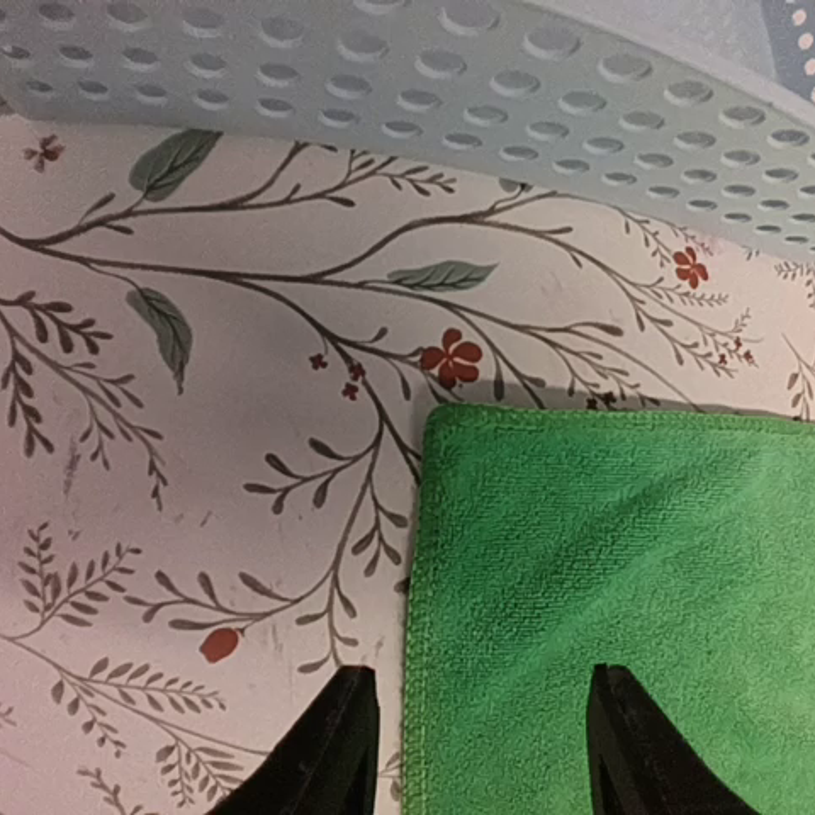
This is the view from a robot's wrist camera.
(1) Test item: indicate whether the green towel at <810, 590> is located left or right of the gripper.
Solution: right
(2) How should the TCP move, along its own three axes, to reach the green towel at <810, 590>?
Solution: right 13.1 centimeters, then down 6.7 centimeters, then forward 8.4 centimeters
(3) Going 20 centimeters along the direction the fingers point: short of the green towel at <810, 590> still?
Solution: no
